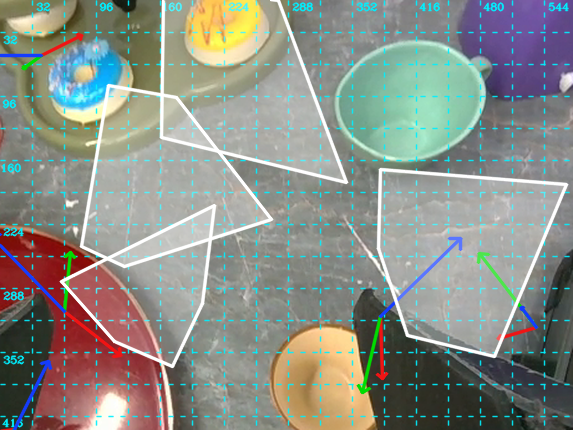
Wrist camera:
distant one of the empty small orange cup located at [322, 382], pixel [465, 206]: pixel [465, 206]
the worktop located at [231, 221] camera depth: 39.5 cm
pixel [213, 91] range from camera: 43.0 cm
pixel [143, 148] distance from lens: 42.5 cm
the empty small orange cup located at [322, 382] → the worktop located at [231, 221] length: 14.6 cm
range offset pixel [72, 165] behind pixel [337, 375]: 12.6 cm
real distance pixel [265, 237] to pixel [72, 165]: 17.1 cm
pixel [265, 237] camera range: 38.8 cm
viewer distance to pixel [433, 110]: 40.1 cm
